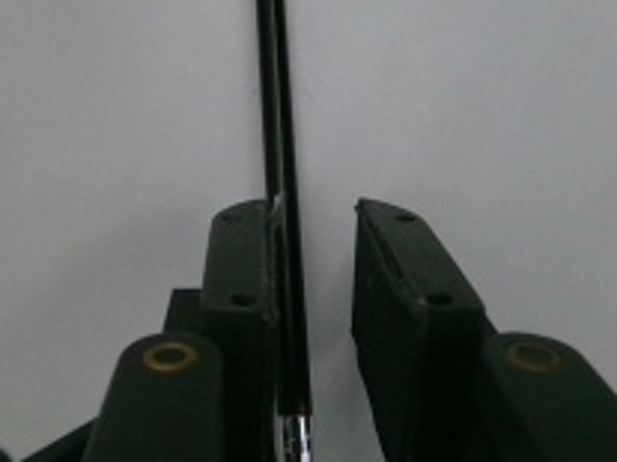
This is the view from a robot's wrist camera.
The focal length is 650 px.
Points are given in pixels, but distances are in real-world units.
What's the length of the vector from the spot at (555, 359) to the spot at (383, 22)?
The spot at (555, 359) and the spot at (383, 22) are 8.1 cm apart.

What's the length of the vector from the spot at (514, 320) to the spot at (93, 302)?
The spot at (514, 320) and the spot at (93, 302) are 7.6 cm apart.

What's the length of the vector from the spot at (58, 397) to the spot at (403, 374)?
The spot at (58, 397) and the spot at (403, 374) are 6.4 cm apart.

how much further is the spot at (93, 302) than the spot at (403, 374) from the cam
In this image, the spot at (93, 302) is behind the spot at (403, 374) by roughly 3.5 cm.

How much further from the camera does the spot at (514, 320) appear to be than the spot at (555, 359)?
Depth-wise, the spot at (514, 320) exceeds the spot at (555, 359) by 4.7 cm.

From the viewpoint of this shot, is the spot at (475, 96) under 26 cm away? Answer yes or no.
Yes.

Checking: how far is the spot at (58, 397) from my camera right now?
From the viewpoint of this photo, the spot at (58, 397) is 11.0 cm away.

At what distance from the camera does the spot at (383, 22) appear?
The distance between the camera and the spot at (383, 22) comes out to 13.0 cm.

